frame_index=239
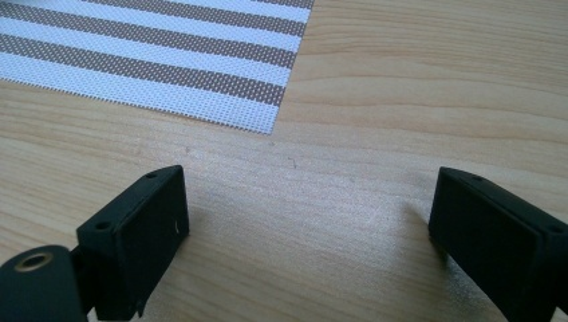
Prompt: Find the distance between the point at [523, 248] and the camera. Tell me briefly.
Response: 5.8 cm or so.

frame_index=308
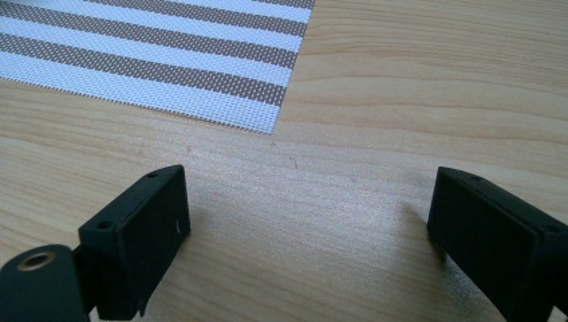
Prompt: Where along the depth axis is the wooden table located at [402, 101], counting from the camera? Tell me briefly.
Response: 12.8 cm, roughly.

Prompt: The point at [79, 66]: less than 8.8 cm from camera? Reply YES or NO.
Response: NO

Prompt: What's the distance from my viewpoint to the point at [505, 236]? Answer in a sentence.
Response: The depth is 6.2 cm.

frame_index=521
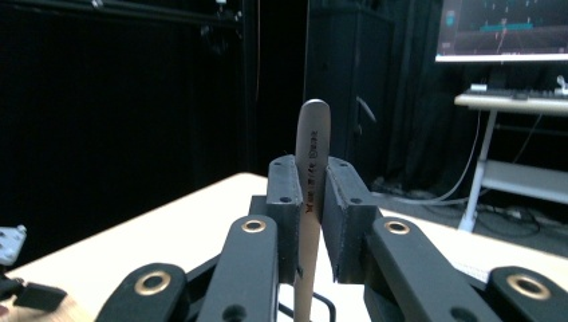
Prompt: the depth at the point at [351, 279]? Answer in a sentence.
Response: It's 8.2 cm away.

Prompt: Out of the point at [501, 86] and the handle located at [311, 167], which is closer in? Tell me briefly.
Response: The handle located at [311, 167], it seems.

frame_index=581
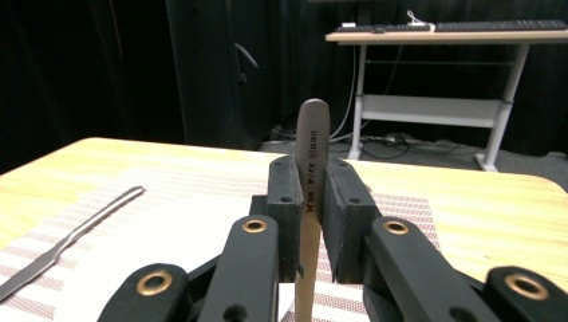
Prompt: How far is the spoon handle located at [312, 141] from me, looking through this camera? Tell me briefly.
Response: Close to 9.9 cm.

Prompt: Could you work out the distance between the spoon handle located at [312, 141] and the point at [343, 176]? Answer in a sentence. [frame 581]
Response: I'd say 1.6 cm.

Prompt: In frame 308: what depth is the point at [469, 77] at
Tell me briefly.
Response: 13.5 cm, roughly.

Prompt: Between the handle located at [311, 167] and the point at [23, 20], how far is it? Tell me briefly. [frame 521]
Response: Straight line: 115.4 cm.

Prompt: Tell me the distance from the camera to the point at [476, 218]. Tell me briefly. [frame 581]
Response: 31.9 cm.

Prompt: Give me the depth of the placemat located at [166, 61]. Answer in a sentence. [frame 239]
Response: It's 13.8 cm away.

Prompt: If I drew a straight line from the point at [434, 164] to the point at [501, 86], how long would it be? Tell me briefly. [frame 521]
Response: Around 58.5 cm.

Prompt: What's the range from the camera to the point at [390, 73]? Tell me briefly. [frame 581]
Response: 173.4 cm.

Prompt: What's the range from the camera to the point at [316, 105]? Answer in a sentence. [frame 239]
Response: The depth is 12.7 cm.

